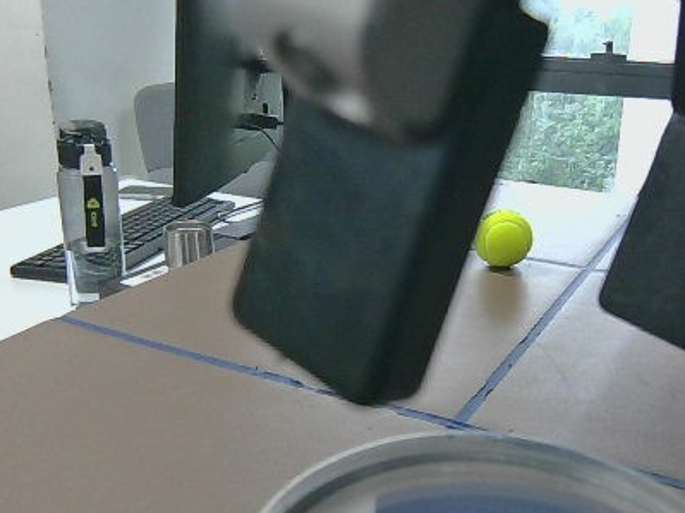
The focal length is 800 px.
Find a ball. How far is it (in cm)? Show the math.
Location: (502, 242)
Endpoints: (503, 210), (503, 266)
Size in pixels = 266 - 210 = 56 px
Real size: about 6.4 cm
Depth = focal length * real size / size in pixels = 800 * 6.4 / 56 = 91.4 cm
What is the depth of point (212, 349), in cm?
68.4
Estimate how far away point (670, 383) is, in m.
0.65
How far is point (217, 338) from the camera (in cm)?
70.8
